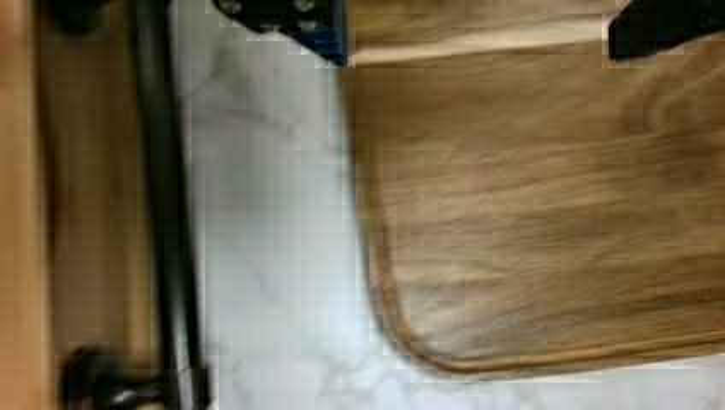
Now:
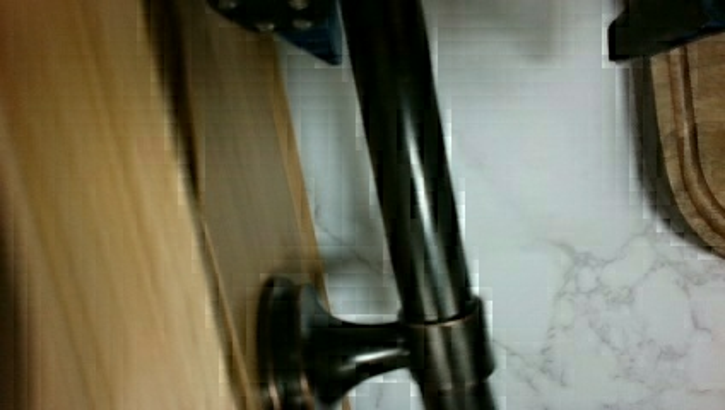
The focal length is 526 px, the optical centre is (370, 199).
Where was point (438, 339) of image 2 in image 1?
[182, 381]
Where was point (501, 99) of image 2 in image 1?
[290, 258]
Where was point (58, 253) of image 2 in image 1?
out of view
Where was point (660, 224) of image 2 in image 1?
[387, 347]
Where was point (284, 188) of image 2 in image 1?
[133, 299]
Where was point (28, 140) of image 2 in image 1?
out of view
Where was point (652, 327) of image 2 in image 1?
out of view
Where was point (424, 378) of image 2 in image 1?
[176, 405]
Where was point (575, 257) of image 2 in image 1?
[332, 366]
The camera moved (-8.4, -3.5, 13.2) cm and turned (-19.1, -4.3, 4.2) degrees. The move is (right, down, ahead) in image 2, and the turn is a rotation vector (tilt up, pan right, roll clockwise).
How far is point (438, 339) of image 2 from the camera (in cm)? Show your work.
Same point in image 1: (182, 381)
Lens distortion: small
With the camera's turn undone = (182, 381) rotated by (19.1, 4.3, -4.2) degrees = (242, 208)
Shift in x = 242 − 438 = -196 px
Pixels from centre = 242 − 370 = -128 px
Depth = (focal length × move right − pixels from centre × move ahead) ÷ shift = (526 × (-8.4) − (-128) × 13.2) ÷ (-196) = (-4418.4 − (-1689.6)) ÷ (-196) = -2728.8 ÷ (-196) = 13.9 cm
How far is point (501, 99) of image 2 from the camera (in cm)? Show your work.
Same point in image 1: (290, 258)
Lens distortion: small
With the camera's turn undone = (290, 258) rotated by (19.1, 4.3, -4.2) degrees = (327, 85)
Shift in x = 327 − 501 = -174 px
Pixels from centre = 327 − 370 = -43 px
Depth = (focal length × move right − pixels from centre × move ahead) ÷ shift = (526 × (-8.4) − (-43) × 13.2) ÷ (-174) = (-4418.4 − (-567.6)) ÷ (-174) = -3850.8 ÷ (-174) = 22.1 cm
